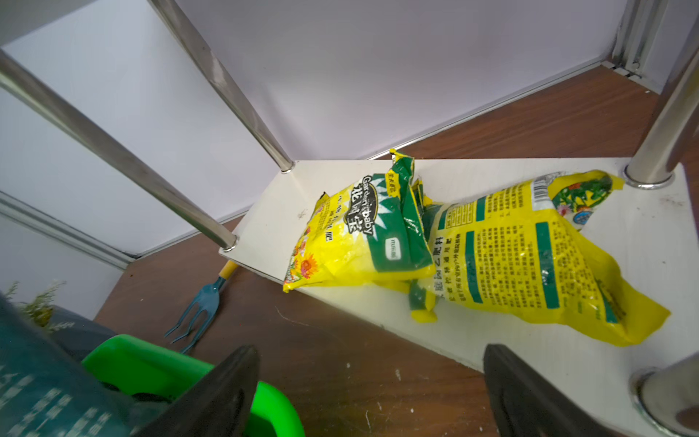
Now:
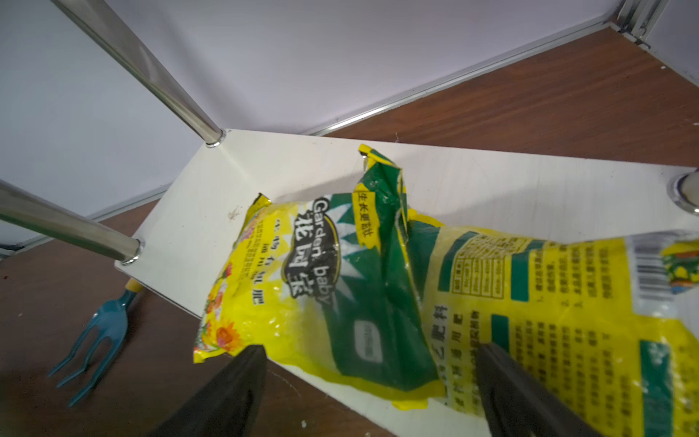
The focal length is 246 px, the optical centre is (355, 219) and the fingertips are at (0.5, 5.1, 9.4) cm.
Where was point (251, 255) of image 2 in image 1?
[323, 218]
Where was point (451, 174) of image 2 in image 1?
[459, 176]
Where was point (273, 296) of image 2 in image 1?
[338, 234]
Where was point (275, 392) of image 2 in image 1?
[325, 343]
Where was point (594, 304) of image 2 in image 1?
[515, 212]
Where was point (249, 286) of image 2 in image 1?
[323, 232]
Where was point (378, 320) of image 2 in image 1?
[399, 235]
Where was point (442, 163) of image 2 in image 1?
[453, 170]
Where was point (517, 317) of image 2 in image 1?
[478, 229]
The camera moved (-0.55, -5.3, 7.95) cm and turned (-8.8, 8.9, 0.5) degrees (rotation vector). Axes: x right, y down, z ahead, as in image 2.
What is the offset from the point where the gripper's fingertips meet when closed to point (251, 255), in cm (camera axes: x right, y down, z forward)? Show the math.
Same point in image 1: (323, 218)
Lens distortion: small
Without the rotation = (323, 218) rotated by (8.8, -8.9, -0.5) degrees = (282, 180)
Disparity in y = 180 - 255 = -75 px
Pixels from centre = 180 - 219 = -39 px
Depth = (focal length · move down - pixels from centre · move ahead) / disparity = (246 · (-5.3) - (-39) · 7.95) / (-75) = (-1303.8 - (-310.05)) / (-75) = -993.75 / (-75) = 13.2 cm
Right of the camera = (x - centre x) · depth / focal length = (251 - 355) · 13.2 / 246 = -5.6 cm
Down from the camera = (y - centre y) · depth / focal length = (255 - 219) · 13.2 / 246 = 1.9 cm
From the fingertips = (right, down, depth) - fingertips = (-5.6, 1.9, 13.2) - (0.5, 5.1, 9.4) = (-6.1, -3.2, 3.8) cm
Is that point where the fingertips would close? no
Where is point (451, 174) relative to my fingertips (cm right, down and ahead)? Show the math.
Same point in image 1: (459, 176)
Lens distortion: small
Without the rotation = (459, 176) rotated by (8.8, -8.9, -0.5) degrees = (419, 138)
Disparity in y = 138 - 174 = -36 px
Pixels from centre = 138 - 219 = -81 px
Depth = (focal length · move down - pixels from centre · move ahead) / disparity = (246 · (-5.3) - (-81) · 7.95) / (-36) = (-1303.8 - (-643.95)) / (-36) = -659.85 / (-36) = 18.3 cm
Right of the camera ≈ 7.1 cm
Down from the camera ≈ -3.1 cm
From the fingertips = (right, down, depth) - fingertips = (7.1, -3.1, 18.3) - (0.5, 5.1, 9.4) = (6.6, -8.2, 8.9) cm
Is that point where the fingertips would close? no
